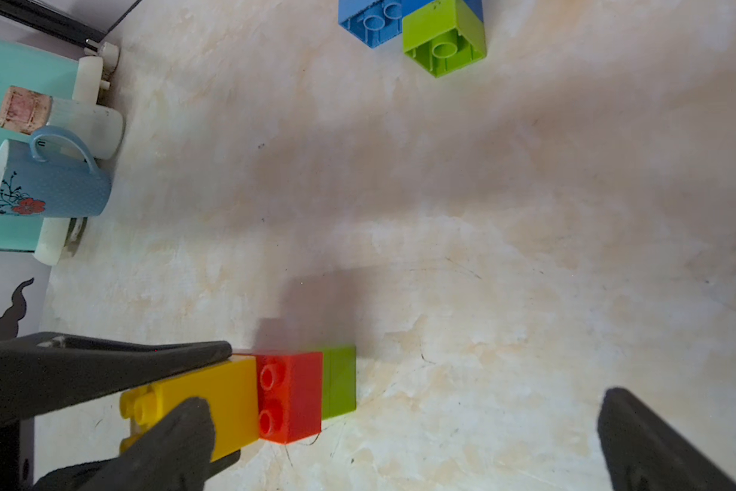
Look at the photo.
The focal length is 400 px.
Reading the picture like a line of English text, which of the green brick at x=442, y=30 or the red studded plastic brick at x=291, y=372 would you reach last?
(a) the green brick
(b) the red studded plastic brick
a
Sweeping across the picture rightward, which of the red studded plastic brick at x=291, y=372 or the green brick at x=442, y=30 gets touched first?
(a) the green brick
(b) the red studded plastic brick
b
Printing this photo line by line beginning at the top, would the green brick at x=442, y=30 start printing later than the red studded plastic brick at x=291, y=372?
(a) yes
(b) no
b
